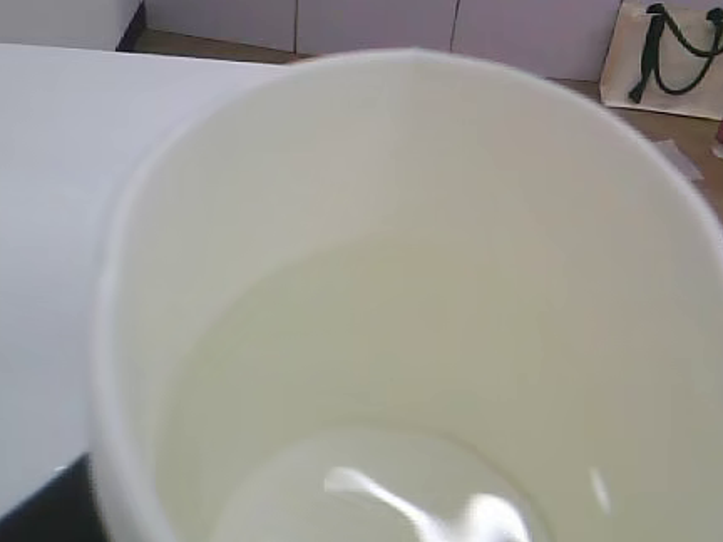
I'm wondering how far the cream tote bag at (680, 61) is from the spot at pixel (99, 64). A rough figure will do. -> roughly 2.0 metres
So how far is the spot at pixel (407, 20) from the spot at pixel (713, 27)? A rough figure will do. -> roughly 0.8 metres
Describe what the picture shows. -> A close-up view into a white cup holding a clear, pale liquid, beside a white surface, with a cream bag with dark green handles on the floor in the background.
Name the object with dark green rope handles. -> A cream bag
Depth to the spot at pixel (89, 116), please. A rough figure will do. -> roughly 0.4 metres
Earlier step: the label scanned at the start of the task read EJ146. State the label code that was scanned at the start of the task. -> The label scanned at the start of the task read EJ146.
